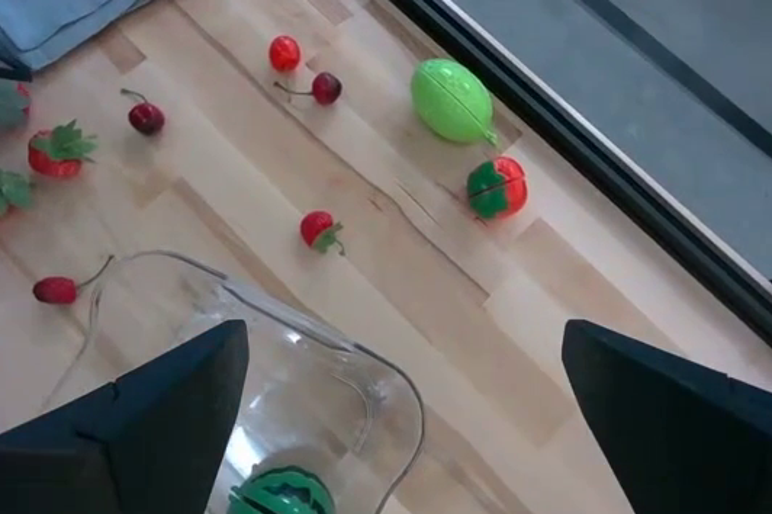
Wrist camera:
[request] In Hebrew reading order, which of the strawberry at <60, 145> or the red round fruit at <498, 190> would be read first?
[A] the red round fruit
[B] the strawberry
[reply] [A] the red round fruit
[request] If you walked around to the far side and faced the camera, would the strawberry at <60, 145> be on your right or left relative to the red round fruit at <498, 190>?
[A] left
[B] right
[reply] [B] right
